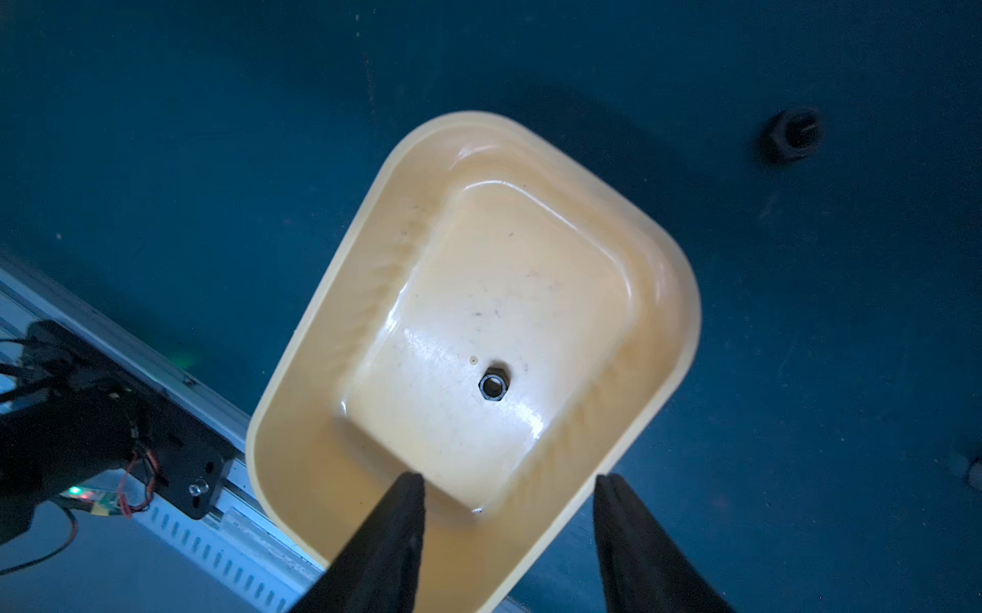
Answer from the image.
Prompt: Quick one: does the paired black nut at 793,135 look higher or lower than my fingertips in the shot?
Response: higher

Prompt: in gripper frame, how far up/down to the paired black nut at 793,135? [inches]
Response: up 3 in

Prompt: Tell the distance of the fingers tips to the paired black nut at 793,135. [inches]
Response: about 9 in

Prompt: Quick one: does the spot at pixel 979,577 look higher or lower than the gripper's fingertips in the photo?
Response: lower

